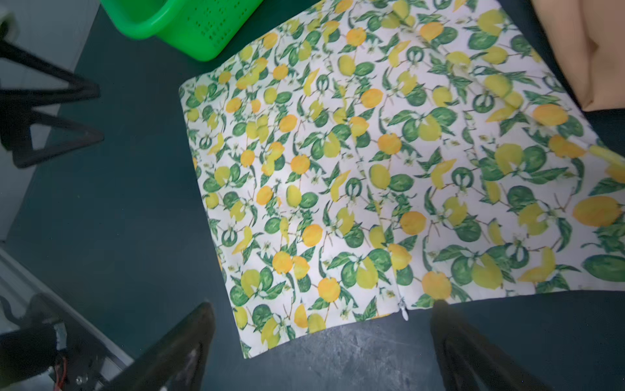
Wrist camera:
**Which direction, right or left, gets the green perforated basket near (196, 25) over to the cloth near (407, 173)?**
Right.

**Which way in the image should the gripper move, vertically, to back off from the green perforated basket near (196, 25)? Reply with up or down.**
Down.

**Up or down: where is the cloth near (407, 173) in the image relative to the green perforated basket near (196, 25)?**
Down.

